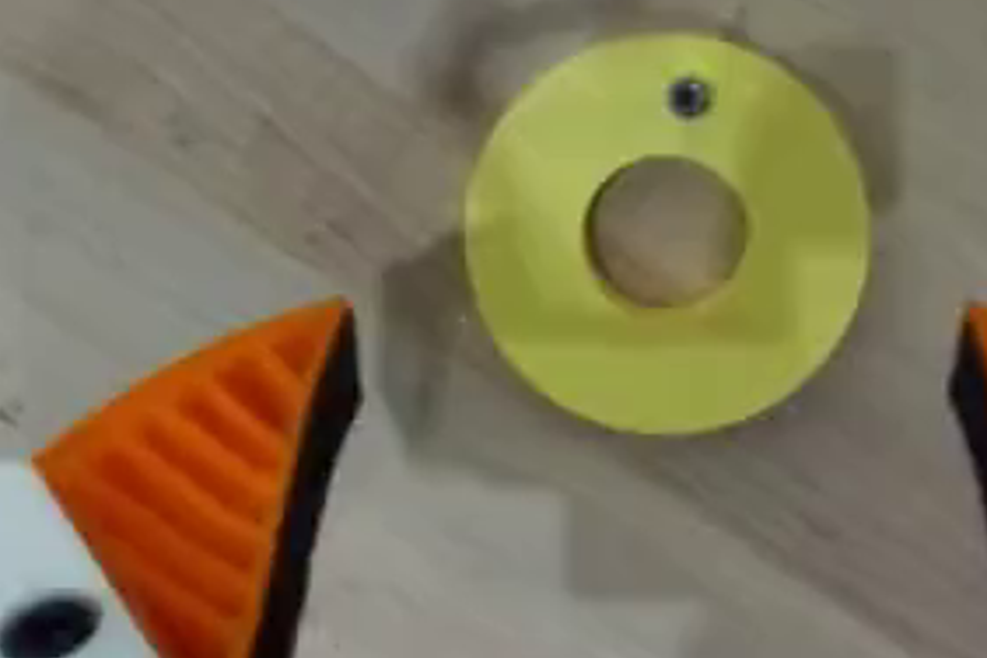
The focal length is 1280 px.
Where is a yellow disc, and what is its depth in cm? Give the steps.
Pixel: (666, 232)
Endpoints: (467, 234), (866, 234)
Apparent span = 866 - 467 = 399 px
Real span ≈ 8.8 cm
Distance = focal length × real span / apparent span = 1280 × 8.8 / 399 = 28.2 cm
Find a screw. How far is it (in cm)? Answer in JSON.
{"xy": [694, 96], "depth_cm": 27.6}
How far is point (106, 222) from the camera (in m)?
0.30
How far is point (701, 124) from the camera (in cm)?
27.8
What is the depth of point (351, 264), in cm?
30.4
